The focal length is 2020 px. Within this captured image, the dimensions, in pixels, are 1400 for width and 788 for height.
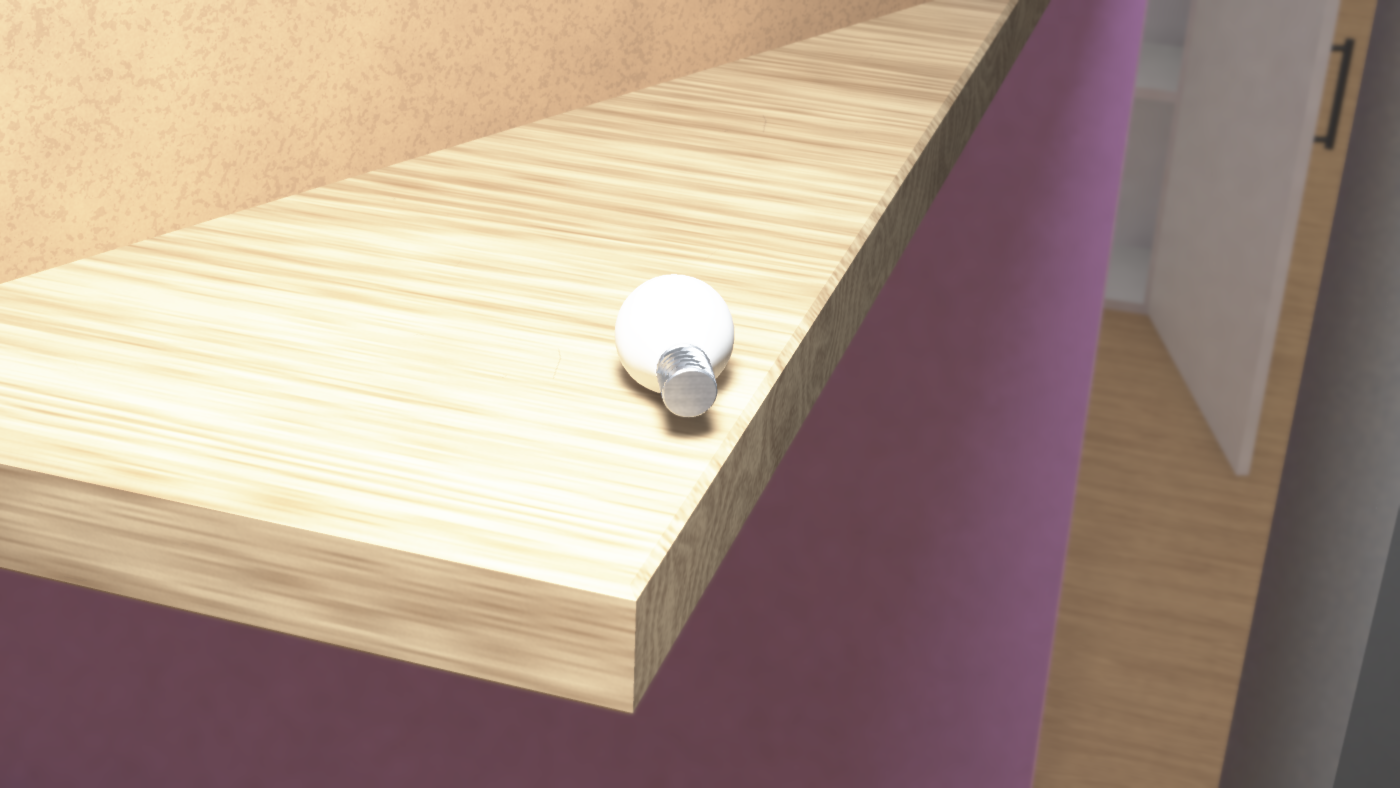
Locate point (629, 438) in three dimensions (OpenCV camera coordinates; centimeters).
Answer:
(-1.5, 0.9, 42.8)

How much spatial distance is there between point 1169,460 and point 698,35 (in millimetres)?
1819

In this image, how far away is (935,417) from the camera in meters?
1.311

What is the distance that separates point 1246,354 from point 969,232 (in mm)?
1144

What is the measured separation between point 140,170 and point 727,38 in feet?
0.697

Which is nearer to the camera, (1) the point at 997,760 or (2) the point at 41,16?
(2) the point at 41,16

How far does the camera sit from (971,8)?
0.707 metres

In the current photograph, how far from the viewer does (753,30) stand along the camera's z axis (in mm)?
649

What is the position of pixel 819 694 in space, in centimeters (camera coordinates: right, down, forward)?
(8.5, 21.4, 143.9)

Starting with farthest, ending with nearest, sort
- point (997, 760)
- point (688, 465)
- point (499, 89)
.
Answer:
point (997, 760)
point (499, 89)
point (688, 465)

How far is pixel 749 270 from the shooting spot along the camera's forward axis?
1.658 feet

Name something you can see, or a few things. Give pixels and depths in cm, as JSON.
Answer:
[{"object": "bulb", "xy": [676, 341], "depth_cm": 42.6}]

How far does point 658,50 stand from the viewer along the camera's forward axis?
2.033 feet

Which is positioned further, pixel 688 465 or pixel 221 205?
pixel 221 205

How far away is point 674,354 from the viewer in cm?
42.3

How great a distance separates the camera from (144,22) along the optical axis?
1.591 ft

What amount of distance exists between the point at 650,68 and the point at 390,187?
0.111m

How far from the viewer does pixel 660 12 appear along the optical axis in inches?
24.18
